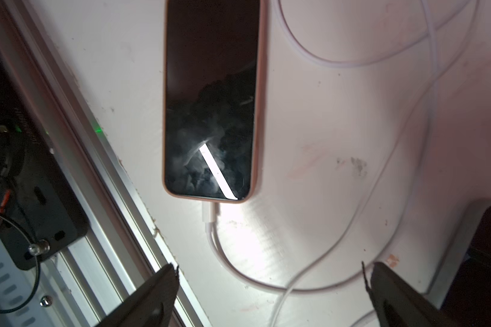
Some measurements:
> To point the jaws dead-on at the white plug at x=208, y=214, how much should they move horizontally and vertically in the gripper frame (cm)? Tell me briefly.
Shift 5.2 centimetres left and 2.3 centimetres down.
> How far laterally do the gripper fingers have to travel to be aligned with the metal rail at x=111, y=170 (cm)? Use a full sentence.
The left-right offset of the metal rail at x=111, y=170 with respect to the end effector is 13.8 centimetres left.
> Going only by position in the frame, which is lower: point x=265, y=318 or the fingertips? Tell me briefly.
Point x=265, y=318 is lower in the frame.
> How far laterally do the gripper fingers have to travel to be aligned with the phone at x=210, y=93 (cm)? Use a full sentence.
The left-right offset of the phone at x=210, y=93 with respect to the end effector is 4.5 centimetres left.
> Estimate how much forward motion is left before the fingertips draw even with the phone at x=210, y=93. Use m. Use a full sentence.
Along where the gripper points, the separation between its tips and the phone at x=210, y=93 is 0.091 metres.
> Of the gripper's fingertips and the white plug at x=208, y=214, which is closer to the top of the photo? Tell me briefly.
The white plug at x=208, y=214 is closer to the top edge than the gripper's fingertips.
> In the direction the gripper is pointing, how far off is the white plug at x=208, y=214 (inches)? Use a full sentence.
The gripper's remaining advance to be level with the white plug at x=208, y=214 is 2.6 inches.
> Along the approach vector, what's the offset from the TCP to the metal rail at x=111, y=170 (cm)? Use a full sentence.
The forward distance from the fingertips along the approach axis to the metal rail at x=111, y=170 is 8.8 centimetres.
